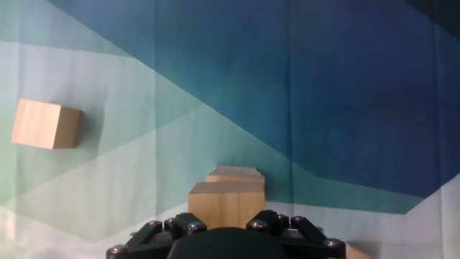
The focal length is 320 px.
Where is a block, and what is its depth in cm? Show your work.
Pixel: (47, 123)
Endpoints: (42, 148), (50, 104)
Size in the image = √((50 - 42)² + (148 - 104)²) = 45 px
Real size ≈ 6.0 cm
Distance from the camera = focal length · real size / size in the image = 320 · 6.0 / 45 = 42.7 cm
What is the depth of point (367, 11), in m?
0.493
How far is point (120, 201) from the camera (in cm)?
48.5
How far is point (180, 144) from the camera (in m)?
0.488
